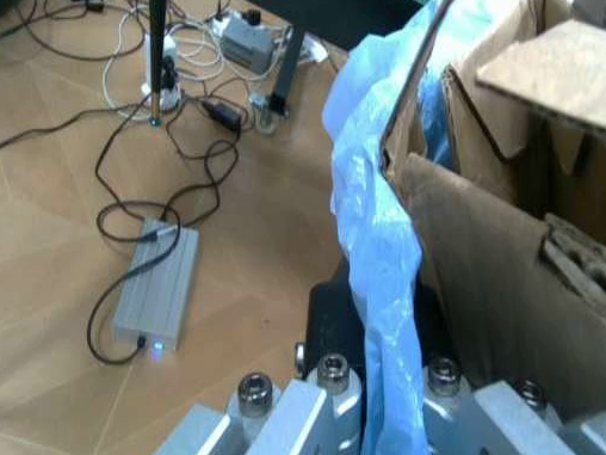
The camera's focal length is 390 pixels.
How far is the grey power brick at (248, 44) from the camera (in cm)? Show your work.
Real span ≈ 19.2 cm
Edge pixels: (223, 32), (271, 56)
Span in the image = sqrt((271 - 223)^2 + (56 - 32)^2) = 54 px
Distance from the camera = focal length * real span / span in the image = 390 * 19.2 / 54 = 138.7 cm
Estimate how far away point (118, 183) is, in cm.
102.8
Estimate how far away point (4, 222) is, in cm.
87.1
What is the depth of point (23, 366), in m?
0.75
